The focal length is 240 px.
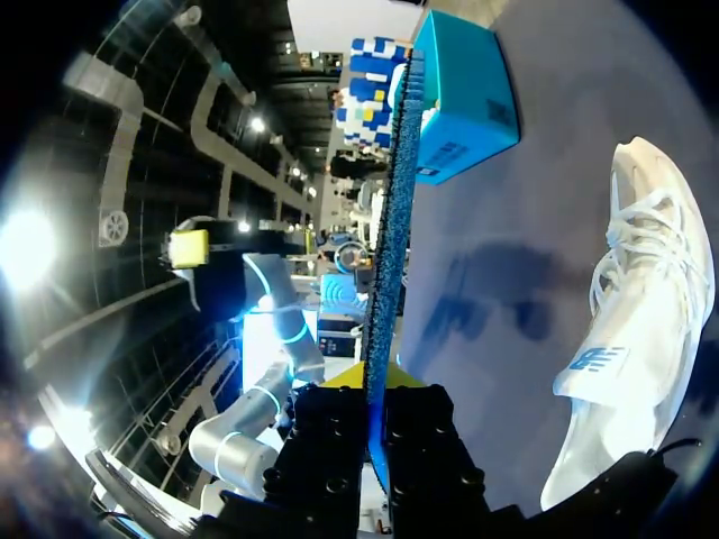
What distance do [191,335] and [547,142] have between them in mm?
6446

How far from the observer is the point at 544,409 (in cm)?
20.7

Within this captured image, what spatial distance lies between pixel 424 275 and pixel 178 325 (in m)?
5.791

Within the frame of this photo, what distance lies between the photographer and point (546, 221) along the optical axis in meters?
0.242

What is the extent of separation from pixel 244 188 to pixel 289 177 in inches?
69.28

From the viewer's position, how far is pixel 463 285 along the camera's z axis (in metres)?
0.468

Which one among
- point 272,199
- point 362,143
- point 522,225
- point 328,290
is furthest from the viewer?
point 272,199

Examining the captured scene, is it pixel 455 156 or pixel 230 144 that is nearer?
pixel 455 156

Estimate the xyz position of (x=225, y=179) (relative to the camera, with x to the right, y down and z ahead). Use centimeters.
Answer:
(-397.1, -257.6, 497.9)

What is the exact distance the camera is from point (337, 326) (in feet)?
15.535

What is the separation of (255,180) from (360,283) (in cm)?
560.2

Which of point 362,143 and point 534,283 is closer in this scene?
point 534,283

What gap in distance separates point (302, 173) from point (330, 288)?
18.283ft

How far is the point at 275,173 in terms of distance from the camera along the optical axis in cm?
690.8

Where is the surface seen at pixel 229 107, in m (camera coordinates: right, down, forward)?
(-4.000, -4.657, 4.331)

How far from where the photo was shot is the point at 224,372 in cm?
531.9

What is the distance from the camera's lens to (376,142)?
13.612 ft

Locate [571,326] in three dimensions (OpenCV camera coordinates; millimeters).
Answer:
(222, 57, 195)

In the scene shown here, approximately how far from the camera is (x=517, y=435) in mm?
238

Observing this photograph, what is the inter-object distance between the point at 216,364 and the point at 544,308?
23.161ft

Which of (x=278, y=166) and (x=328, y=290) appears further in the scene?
(x=278, y=166)

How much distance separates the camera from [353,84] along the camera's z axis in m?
2.993

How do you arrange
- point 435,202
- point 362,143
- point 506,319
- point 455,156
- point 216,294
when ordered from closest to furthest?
point 216,294 → point 506,319 → point 455,156 → point 435,202 → point 362,143
